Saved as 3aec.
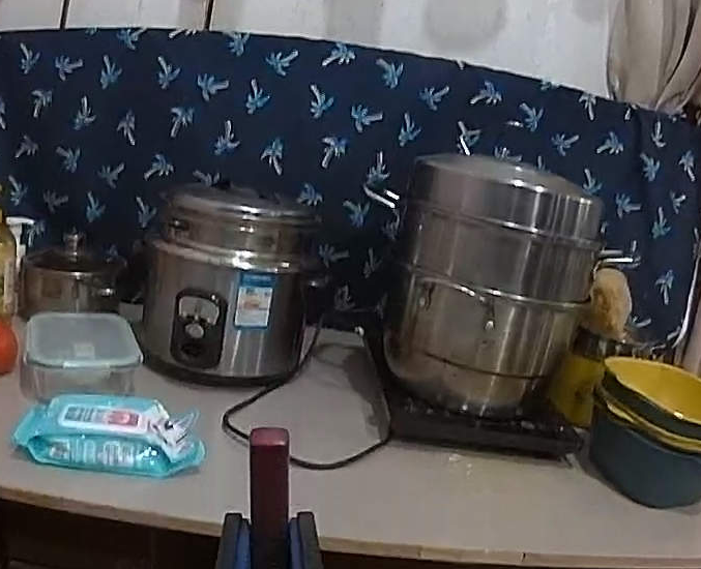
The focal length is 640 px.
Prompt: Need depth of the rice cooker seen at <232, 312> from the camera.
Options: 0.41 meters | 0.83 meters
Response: 0.83 meters

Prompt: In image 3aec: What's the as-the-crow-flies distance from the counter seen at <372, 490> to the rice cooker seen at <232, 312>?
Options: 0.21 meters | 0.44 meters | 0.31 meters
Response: 0.31 meters

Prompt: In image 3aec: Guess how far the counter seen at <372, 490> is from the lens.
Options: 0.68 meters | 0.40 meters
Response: 0.68 meters

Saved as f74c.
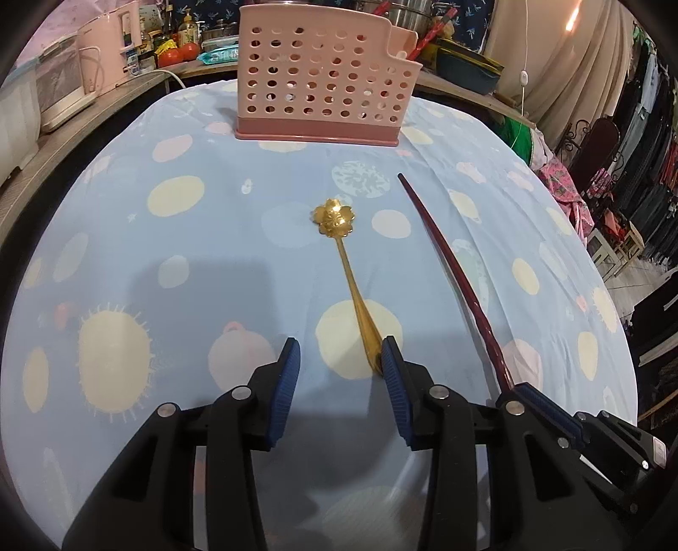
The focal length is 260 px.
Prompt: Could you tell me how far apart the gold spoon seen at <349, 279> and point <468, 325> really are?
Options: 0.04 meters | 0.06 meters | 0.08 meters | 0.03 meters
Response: 0.08 meters

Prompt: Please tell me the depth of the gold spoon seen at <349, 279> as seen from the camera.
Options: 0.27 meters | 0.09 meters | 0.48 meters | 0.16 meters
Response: 0.16 meters

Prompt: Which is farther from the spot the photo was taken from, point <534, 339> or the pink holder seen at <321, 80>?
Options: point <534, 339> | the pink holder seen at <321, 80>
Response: the pink holder seen at <321, 80>

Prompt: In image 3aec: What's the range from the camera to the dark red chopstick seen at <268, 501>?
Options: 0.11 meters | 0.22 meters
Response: 0.11 meters

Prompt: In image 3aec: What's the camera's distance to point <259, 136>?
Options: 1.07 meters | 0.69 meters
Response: 1.07 meters

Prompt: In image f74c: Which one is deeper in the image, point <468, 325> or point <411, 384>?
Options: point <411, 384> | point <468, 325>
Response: point <468, 325>

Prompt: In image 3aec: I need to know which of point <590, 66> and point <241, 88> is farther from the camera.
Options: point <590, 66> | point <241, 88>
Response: point <590, 66>

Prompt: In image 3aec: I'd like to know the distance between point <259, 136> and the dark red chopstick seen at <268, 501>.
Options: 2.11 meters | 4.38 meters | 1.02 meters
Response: 1.02 meters

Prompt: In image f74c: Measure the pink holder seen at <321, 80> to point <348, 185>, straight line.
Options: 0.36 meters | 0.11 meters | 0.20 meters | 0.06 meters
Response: 0.11 meters

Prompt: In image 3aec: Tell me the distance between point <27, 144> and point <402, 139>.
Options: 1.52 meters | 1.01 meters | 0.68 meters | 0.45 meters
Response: 0.68 meters

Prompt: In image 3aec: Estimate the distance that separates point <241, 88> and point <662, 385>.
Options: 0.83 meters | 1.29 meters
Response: 0.83 meters

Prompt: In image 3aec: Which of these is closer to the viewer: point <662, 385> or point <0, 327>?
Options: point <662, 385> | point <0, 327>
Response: point <0, 327>

